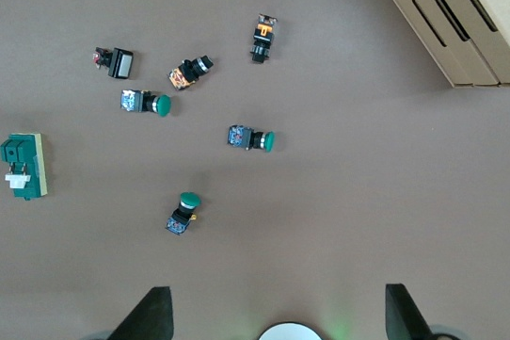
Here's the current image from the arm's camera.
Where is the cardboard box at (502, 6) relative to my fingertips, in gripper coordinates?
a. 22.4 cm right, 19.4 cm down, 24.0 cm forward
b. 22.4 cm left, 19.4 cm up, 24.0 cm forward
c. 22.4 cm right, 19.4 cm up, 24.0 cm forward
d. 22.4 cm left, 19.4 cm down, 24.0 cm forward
c. 22.4 cm right, 19.4 cm up, 24.0 cm forward
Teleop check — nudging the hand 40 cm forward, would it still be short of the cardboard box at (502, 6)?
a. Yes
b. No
b. No
